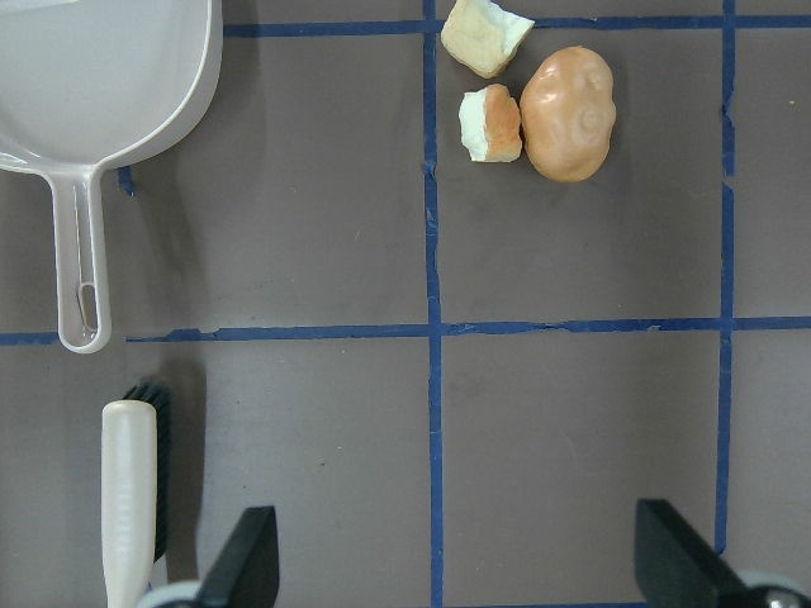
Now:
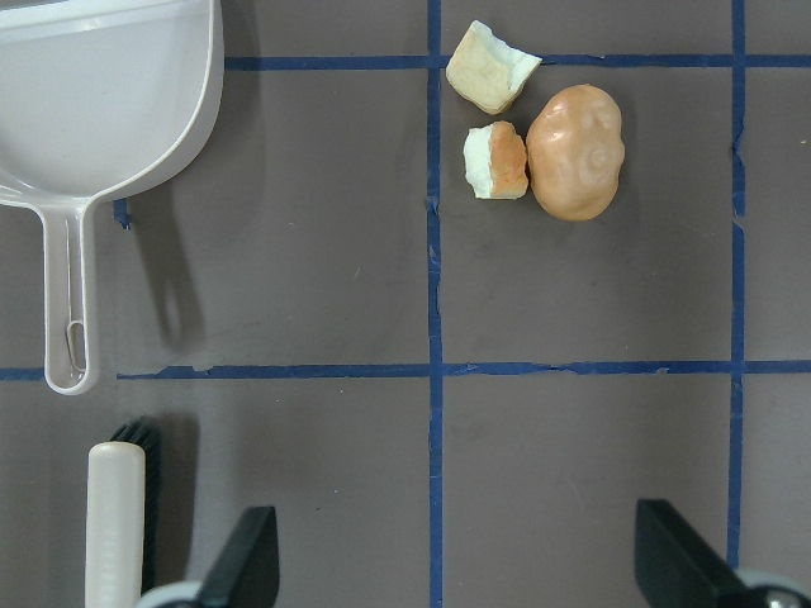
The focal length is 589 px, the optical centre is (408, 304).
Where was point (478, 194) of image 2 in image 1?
[473, 157]
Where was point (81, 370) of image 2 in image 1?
[93, 330]
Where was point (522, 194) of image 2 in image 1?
[517, 156]
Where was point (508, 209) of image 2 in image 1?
[503, 172]
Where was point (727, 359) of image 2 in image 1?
[717, 316]
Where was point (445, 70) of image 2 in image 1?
[440, 34]
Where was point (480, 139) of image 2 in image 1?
[475, 103]
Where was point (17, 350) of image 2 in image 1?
[28, 315]
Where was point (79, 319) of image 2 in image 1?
[89, 281]
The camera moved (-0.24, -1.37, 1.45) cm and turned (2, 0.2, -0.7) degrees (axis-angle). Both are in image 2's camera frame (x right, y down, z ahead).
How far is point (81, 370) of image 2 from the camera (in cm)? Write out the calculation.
In image 1: (93, 330)
Lens distortion: small
With the camera's turn undone = (93, 330) rotated by (-2, -0.2, 0.7) degrees = (89, 347)
Disparity in y = 347 - 370 = -23 px
Pixels from centre = 347 - 304 = 43 px
Depth = (focal length * move down - pixels from centre * move ahead) / disparity = (589 * (-1.37) - 43 * 1.45) / (-23) = (-806.93 - 62.35) / (-23) = -869.28 / (-23) = 37.8 cm
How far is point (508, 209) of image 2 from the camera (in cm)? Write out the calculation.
In image 1: (503, 172)
Lens distortion: small
With the camera's turn undone = (503, 172) rotated by (-2, -0.2, 0.7) degrees = (502, 195)
Disparity in y = 195 - 209 = -14 px
Pixels from centre = 195 - 304 = -109 px
Depth = (focal length * move down - pixels from centre * move ahead) / disparity = (589 * (-1.37) - (-109) * 1.45) / (-14) = (-806.93 - (-158.05)) / (-14) = -648.88 / (-14) = 46.3 cm
